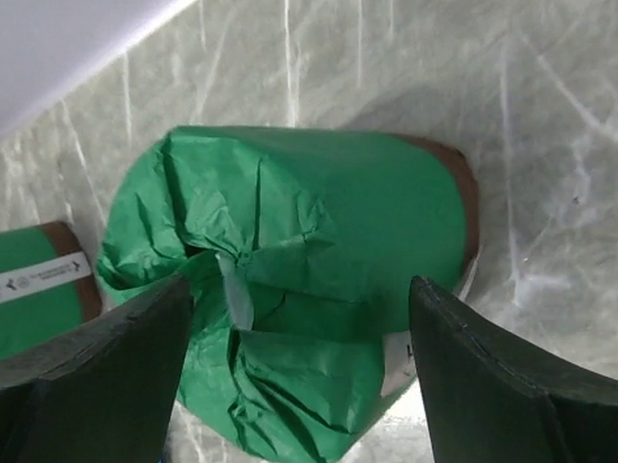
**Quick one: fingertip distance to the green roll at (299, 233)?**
1.7 centimeters

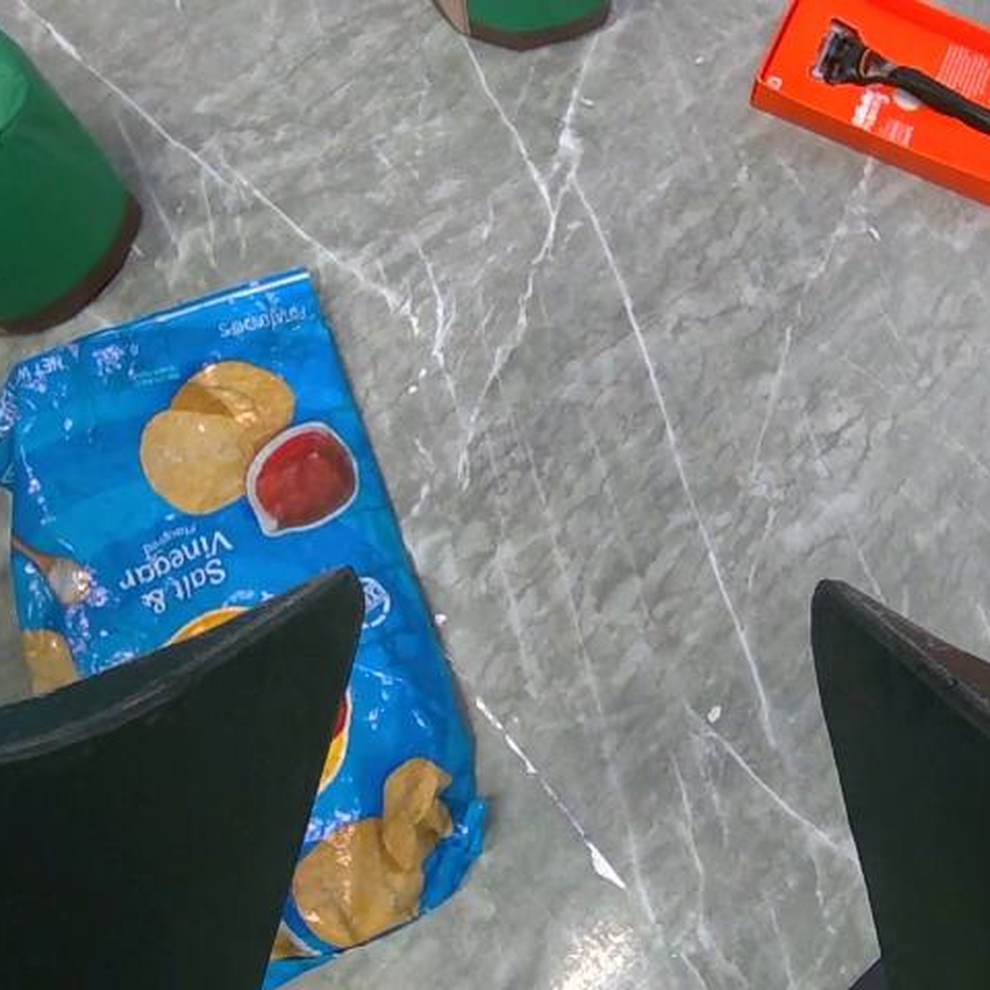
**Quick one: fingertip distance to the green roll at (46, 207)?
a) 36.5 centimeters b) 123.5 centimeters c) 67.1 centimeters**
a

